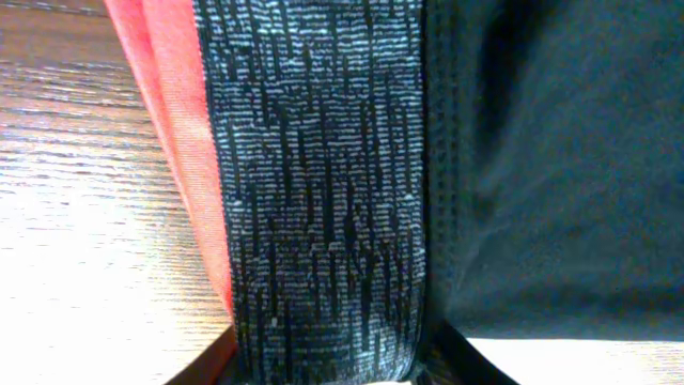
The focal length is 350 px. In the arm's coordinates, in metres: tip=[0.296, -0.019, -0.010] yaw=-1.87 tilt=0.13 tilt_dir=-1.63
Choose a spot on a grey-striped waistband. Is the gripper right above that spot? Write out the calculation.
Grey-striped waistband: at (320, 183)
Spot straight below the gripper: (338, 307)
Error right in the picture ≈ -0.005 m
Error up in the picture ≈ 0.044 m
Picture right, in the arm's axes = (cos(yaw), sin(yaw)) = (cos(-1.87), sin(-1.87)) = (-0.295, -0.956)
Picture up, in the arm's axes = (-sin(yaw), cos(yaw)) = (0.956, -0.295)
Move = error right * picture right + error up * picture up = -0.005 * (-0.295, -0.956) + 0.044 * (0.956, -0.295) = (0.044, -0.008) m
New position = tip + move = (0.296, -0.019) + (0.044, -0.008) = (0.340, -0.027) m
Distance to move = sqrt(0.044^2 + (-0.008)^2) = 0.045 m
Lined up (within 0.02 m)? 0.045 >= 0.02, so no
